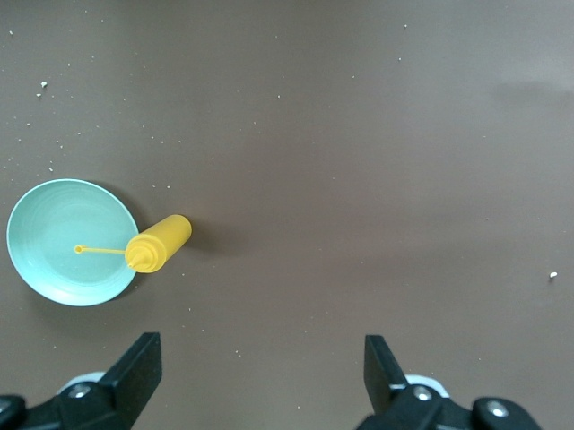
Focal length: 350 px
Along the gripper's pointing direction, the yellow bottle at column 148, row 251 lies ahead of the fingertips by 23 cm.
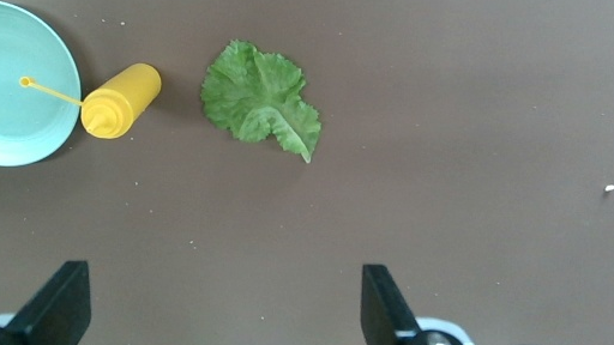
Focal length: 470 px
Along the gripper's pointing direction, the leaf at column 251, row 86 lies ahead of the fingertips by 40 cm.
